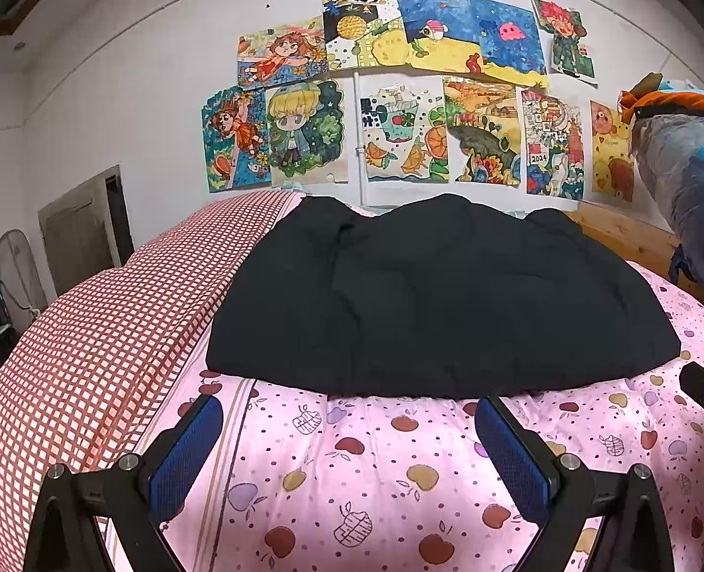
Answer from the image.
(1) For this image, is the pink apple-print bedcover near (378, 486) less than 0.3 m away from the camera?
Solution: Yes.
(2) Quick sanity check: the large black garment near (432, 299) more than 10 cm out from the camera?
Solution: Yes.
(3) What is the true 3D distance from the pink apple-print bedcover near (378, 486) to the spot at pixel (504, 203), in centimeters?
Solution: About 99.1 cm.
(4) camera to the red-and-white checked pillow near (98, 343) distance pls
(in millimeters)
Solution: Around 205 mm.
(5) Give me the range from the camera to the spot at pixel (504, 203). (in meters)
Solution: About 0.907 m from the camera.
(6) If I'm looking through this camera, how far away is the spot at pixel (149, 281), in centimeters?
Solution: It's roughly 30.5 cm from the lens.
